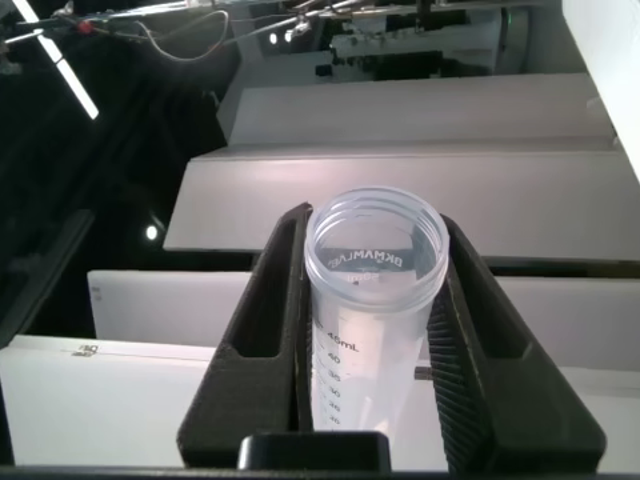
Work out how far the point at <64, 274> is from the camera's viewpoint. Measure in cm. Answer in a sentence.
The z-distance from the camera to the point at <64, 274> is 247.6 centimetres.
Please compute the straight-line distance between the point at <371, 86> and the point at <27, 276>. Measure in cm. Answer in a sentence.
The 3D distance between the point at <371, 86> and the point at <27, 276> comes to 222.1 centimetres.
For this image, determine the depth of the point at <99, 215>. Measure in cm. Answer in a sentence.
The camera is separated from the point at <99, 215> by 287.6 centimetres.
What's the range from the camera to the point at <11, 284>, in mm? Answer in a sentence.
Looking through the camera, the point at <11, 284> is about 2405 millimetres away.
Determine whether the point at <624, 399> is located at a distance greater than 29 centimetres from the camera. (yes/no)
yes
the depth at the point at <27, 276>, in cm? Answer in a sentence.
Along the camera's viewing axis, the point at <27, 276> is 249.0 centimetres out.
